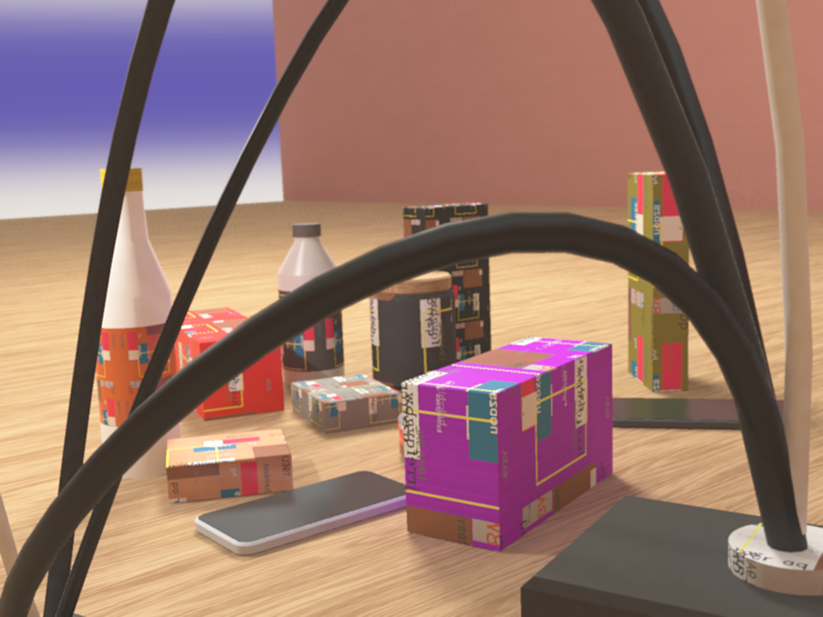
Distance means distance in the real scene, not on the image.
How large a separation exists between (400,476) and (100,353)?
24.2 cm

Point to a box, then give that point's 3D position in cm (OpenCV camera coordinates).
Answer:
(228, 466), at (-12.8, 11.0, 69.3)

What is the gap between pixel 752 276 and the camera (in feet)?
5.81

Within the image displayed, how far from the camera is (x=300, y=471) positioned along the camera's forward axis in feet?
2.46

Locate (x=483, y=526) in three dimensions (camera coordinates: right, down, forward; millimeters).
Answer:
(43, 129, 586)

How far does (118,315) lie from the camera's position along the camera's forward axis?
0.73 m

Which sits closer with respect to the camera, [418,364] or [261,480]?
[261,480]

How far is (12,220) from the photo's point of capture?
15.699ft

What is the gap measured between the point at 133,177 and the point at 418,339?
35.0 centimetres

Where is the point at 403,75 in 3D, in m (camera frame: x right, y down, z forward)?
(-0.043, -1.180, 5.030)

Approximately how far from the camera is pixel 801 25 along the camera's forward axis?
11.159 feet

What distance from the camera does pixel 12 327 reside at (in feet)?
4.90

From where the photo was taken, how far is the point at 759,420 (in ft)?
0.62

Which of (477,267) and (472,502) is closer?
(472,502)

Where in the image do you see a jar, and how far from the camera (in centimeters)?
(413, 328), 97.9 centimeters

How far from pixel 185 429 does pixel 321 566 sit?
13.59 inches

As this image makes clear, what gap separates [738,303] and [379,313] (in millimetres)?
810

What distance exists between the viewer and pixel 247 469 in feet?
2.28
